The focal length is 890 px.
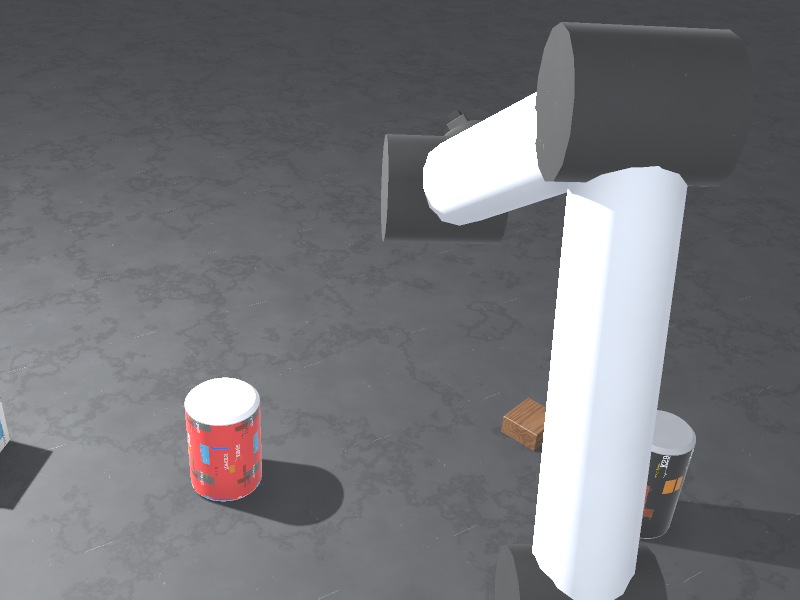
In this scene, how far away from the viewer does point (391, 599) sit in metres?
0.829

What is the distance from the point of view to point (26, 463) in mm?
948

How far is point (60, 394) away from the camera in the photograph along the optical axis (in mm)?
1048

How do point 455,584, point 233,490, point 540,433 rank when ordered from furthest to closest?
point 540,433, point 233,490, point 455,584

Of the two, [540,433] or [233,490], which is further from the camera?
[540,433]

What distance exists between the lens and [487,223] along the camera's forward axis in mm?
721

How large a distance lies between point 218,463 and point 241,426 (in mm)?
49

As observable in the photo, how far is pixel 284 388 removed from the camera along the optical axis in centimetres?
108.3

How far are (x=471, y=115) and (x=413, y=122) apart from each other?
0.140 meters

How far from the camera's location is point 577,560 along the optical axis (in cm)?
56.6

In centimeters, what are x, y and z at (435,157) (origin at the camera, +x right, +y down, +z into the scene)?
(2.8, -11.1, 69.1)

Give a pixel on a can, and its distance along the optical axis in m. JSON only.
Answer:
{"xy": [224, 438], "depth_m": 0.870}

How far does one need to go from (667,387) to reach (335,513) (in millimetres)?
474

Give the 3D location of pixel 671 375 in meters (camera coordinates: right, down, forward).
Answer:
(0.352, 0.098, 1.155)

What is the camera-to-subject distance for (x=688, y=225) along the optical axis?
1.527 metres

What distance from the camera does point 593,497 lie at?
0.551 meters

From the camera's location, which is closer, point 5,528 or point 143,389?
point 5,528

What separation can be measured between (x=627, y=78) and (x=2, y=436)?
2.562 feet
